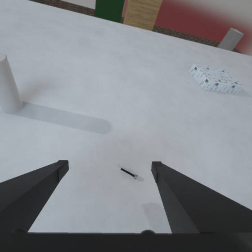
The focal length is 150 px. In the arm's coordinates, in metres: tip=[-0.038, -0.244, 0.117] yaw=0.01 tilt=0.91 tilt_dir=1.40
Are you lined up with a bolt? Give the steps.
Bolt: at (130, 173)
Spot straight below the gripper: (101, 189)
Error right in the image: about 0.031 m
Error up in the image: about 0.020 m
Image right, in the arm's axes = (cos(yaw), sin(yaw)) = (cos(0.01), sin(0.01)) = (1.000, 0.010)
Image up, in the arm's axes = (-sin(yaw), cos(yaw)) = (-0.010, 1.000)
Move = error right * image right + error up * image up = 0.031 * (1.000, 0.010) + 0.020 * (-0.010, 1.000) = (0.031, 0.020) m
Goal = tip + move = (-0.038, -0.244) + (0.031, 0.020) = (-0.007, -0.224) m
Distance to move = sqrt(0.031^2 + 0.020^2) = 0.037 m
Lined up (within 0.02 m)? 0.037 >= 0.02, so no
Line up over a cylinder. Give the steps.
Cylinder: at (8, 87)
Spot straight below the gripper: (101, 189)
Error right in the image: about -0.121 m
Error up in the image: about 0.089 m
Image right, in the arm's axes = (cos(yaw), sin(yaw)) = (cos(0.01), sin(0.01)) = (1.000, 0.010)
Image up, in the arm's axes = (-sin(yaw), cos(yaw)) = (-0.010, 1.000)
Move = error right * image right + error up * image up = -0.121 * (1.000, 0.010) + 0.089 * (-0.010, 1.000) = (-0.122, 0.088) m
Goal = tip + move = (-0.038, -0.244) + (-0.122, 0.088) = (-0.160, -0.156) m
Distance to move = sqrt((-0.122)^2 + 0.088^2) = 0.150 m
Lined up before the move (within 0.02 m)? 0.150 >= 0.02, so no
